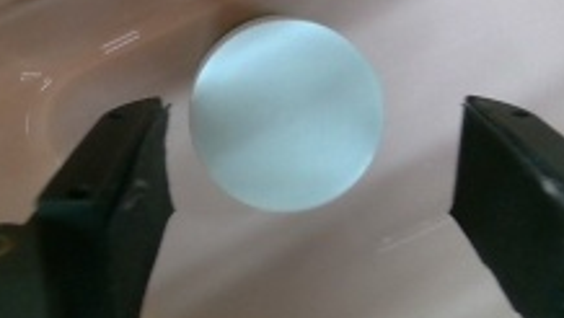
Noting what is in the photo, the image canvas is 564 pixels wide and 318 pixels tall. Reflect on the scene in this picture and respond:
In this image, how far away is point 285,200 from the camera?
11.8cm

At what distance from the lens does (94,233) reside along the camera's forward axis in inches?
2.78

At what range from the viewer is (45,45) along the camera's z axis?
0.156 m

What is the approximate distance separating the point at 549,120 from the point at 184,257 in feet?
0.401

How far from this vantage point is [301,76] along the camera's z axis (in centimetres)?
11.3

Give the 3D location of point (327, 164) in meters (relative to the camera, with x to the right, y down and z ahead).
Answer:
(0.009, 0.001, 0.117)

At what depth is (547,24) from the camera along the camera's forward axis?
171mm

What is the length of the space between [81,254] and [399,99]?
0.122 metres

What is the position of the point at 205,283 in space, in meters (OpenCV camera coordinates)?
(-0.024, 0.039, 0.181)

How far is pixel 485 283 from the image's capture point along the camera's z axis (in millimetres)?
191

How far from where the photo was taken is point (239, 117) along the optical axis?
0.373ft

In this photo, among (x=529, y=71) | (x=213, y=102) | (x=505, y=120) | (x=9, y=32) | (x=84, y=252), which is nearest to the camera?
(x=84, y=252)

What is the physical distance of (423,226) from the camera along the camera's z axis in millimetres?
184

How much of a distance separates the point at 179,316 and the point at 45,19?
100 mm

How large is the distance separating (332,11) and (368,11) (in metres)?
0.011

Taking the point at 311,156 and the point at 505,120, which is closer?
the point at 505,120

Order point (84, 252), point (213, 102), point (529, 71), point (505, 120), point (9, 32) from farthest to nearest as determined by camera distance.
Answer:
point (529, 71), point (9, 32), point (213, 102), point (505, 120), point (84, 252)

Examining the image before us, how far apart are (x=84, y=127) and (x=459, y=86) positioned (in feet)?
0.375

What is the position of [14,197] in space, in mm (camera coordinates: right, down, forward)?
(-81, 12, 167)

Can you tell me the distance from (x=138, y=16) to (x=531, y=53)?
0.119m

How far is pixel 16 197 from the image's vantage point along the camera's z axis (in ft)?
0.549

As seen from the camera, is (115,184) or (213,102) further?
(213,102)

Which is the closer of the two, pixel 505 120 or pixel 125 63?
pixel 505 120
